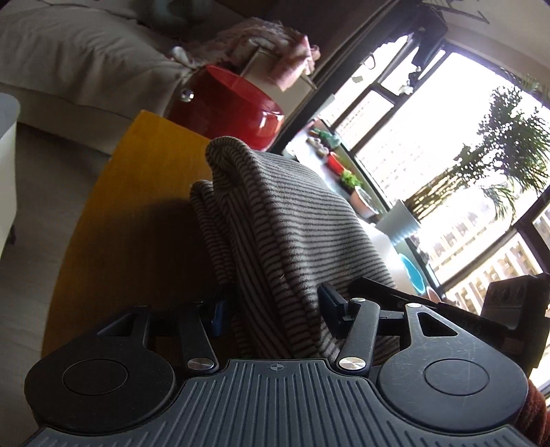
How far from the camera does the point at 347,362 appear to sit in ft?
0.203

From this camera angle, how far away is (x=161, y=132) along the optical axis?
0.278 m

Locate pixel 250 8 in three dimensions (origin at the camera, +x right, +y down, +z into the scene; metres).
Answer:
(-0.144, -1.241, 1.061)

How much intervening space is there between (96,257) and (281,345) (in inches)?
5.02

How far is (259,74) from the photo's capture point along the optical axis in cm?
67.7

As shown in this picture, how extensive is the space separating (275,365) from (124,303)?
116 millimetres

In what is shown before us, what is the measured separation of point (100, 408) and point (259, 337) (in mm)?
96

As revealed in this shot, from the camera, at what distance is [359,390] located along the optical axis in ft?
0.164

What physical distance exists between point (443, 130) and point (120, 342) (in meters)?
2.352

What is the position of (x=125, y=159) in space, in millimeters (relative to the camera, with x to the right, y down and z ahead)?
(-145, -65, 213)

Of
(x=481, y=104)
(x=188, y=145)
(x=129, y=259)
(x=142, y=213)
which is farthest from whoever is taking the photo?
(x=481, y=104)

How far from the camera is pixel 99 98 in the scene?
1.899ft

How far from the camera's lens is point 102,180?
180 mm

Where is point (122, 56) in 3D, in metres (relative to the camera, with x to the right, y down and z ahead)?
(-0.477, -0.529, 0.562)

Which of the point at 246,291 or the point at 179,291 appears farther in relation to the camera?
the point at 179,291

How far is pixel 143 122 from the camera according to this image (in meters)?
0.270

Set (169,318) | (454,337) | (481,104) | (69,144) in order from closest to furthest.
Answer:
(454,337), (169,318), (69,144), (481,104)

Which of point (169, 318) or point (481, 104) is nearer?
point (169, 318)

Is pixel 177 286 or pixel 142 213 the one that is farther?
pixel 142 213

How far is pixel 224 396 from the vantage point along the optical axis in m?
0.049

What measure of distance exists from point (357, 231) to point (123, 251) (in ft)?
0.561

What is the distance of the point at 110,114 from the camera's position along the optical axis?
631 millimetres

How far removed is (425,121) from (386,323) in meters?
2.363
